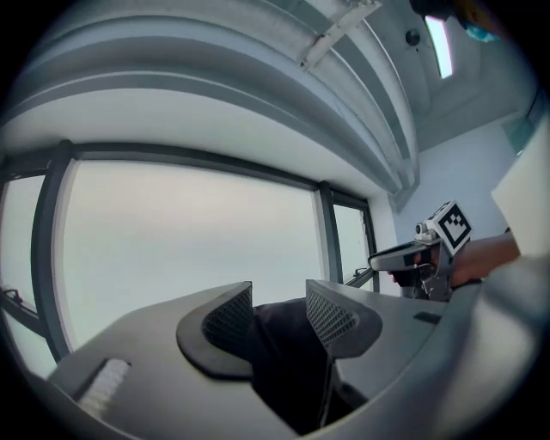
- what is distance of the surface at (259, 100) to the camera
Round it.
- Close to 46 centimetres.
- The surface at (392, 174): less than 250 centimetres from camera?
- Yes
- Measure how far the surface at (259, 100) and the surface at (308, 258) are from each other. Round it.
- Looks like 96 centimetres.
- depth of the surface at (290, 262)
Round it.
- Roughly 79 centimetres.
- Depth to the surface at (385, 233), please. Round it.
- Estimated at 128 centimetres.
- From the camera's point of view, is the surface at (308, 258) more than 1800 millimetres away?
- No
